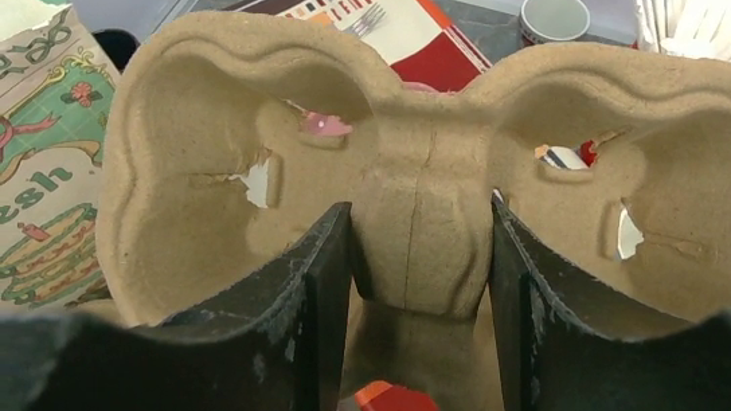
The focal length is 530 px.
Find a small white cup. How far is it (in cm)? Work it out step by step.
Pixel: (554, 16)
Endpoints: (519, 19), (589, 12)
Apparent size = √((589 − 519)² + (19 − 12)²) = 70 px
Physical size ≈ 7.4 cm
Depth = focal length × physical size ÷ apparent size = 530 × 7.4 ÷ 70 = 56.0 cm
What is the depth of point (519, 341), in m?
0.09
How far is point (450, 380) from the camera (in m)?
0.13
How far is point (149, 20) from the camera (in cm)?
66.7
